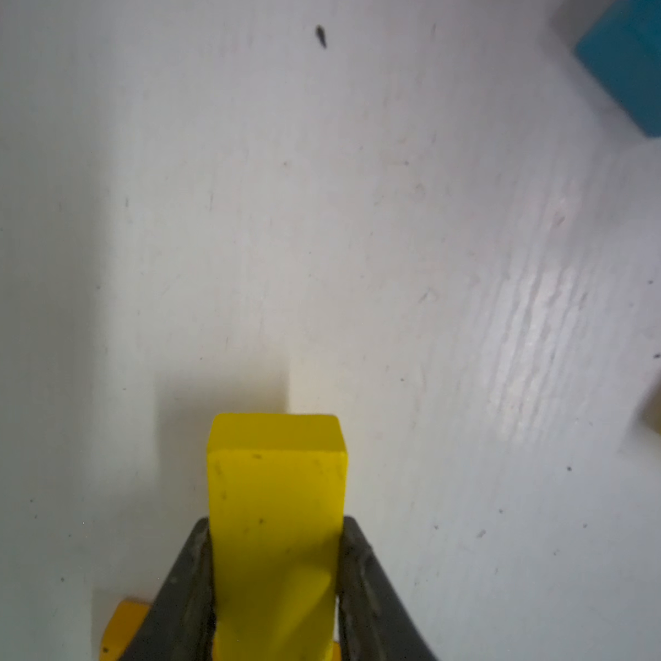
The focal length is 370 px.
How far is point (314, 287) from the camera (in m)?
0.103
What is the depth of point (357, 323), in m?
0.104
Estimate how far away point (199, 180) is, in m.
0.100
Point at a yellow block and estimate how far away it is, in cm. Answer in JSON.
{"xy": [275, 458], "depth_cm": 7.8}
